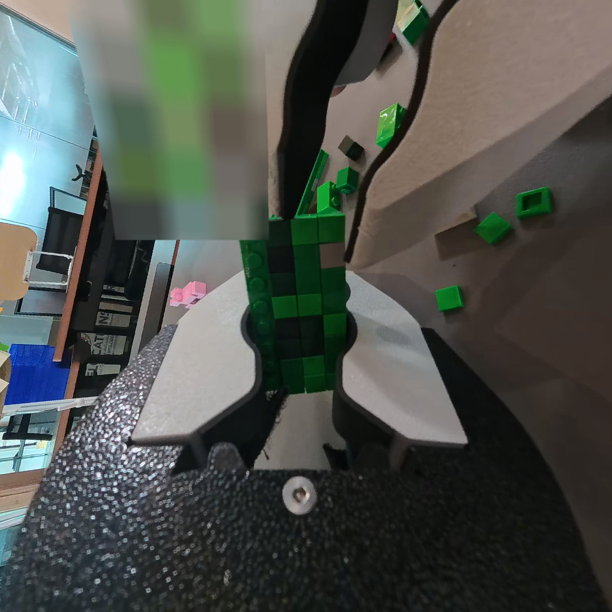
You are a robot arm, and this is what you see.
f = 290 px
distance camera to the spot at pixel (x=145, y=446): 6.1 centimeters
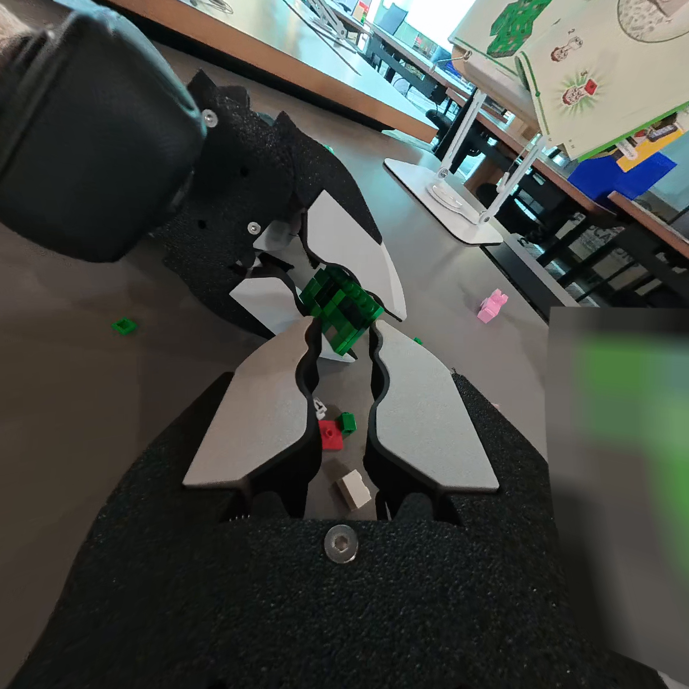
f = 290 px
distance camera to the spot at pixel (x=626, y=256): 247.6 centimeters
